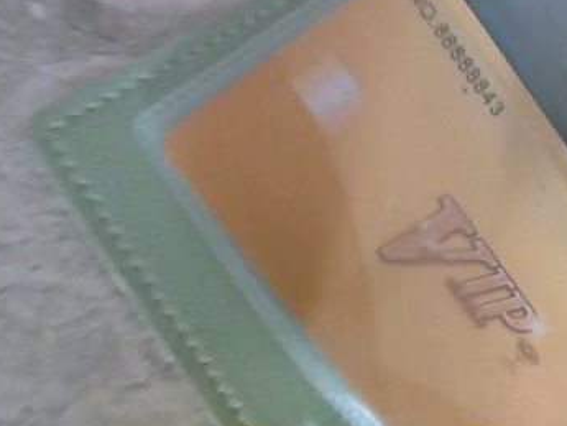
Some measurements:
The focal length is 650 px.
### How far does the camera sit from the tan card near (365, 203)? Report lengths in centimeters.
10.5 cm

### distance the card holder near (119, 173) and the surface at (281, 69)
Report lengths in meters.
0.031 m

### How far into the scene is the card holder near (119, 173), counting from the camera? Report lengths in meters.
0.107 m

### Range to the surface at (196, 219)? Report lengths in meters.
0.108 m

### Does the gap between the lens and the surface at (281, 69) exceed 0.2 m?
No

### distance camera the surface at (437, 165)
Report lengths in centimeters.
10.7 cm

